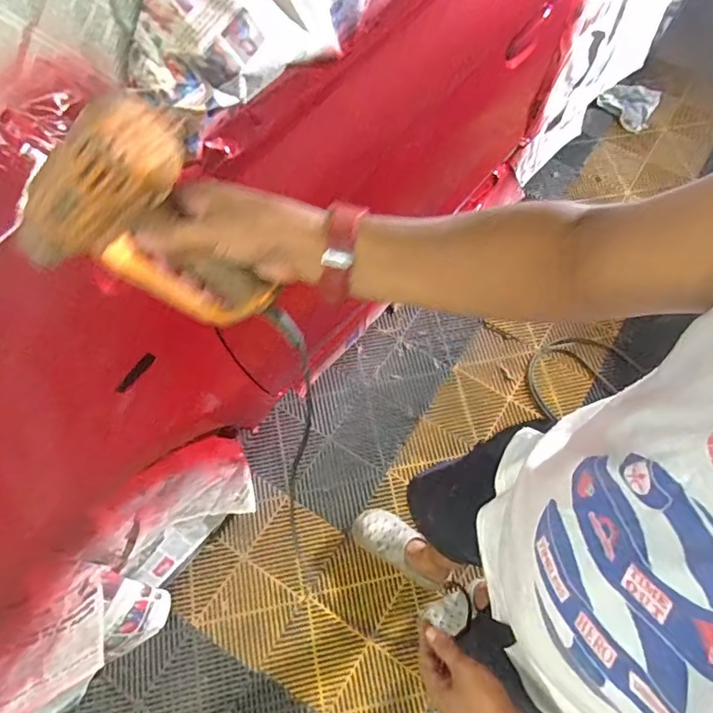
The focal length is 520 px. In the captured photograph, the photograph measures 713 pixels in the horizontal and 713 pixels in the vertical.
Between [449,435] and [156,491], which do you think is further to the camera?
[449,435]

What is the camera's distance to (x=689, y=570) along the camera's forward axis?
10.46 inches

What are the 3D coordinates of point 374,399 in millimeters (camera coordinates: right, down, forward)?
(55, 133, 1590)

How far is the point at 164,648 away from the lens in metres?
1.28

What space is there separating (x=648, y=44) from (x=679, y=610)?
2369 mm

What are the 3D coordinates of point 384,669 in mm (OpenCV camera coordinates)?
(69, 783, 1270)

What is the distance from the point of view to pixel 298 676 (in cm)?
127.1

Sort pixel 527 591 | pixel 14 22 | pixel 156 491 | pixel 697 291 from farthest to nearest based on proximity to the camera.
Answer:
pixel 156 491 > pixel 14 22 > pixel 527 591 > pixel 697 291

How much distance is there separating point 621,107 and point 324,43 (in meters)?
1.86

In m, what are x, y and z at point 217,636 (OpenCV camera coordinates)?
(-0.347, 0.706, 1.298)

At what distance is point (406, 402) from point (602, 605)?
1.24 m

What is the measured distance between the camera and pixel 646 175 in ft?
6.65

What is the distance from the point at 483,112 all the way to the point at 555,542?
1290mm

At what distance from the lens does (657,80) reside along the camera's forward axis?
2.15m

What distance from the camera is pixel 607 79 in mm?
1708

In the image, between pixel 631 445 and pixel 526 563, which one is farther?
pixel 526 563

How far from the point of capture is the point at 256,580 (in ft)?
4.49

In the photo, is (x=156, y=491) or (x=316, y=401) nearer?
(x=156, y=491)

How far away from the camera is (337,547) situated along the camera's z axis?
1417mm

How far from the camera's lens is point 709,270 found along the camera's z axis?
1.146 ft

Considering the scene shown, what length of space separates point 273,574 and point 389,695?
41.2cm

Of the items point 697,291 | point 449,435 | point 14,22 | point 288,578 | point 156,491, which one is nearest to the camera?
point 697,291

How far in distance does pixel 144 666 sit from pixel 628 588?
1.33 m
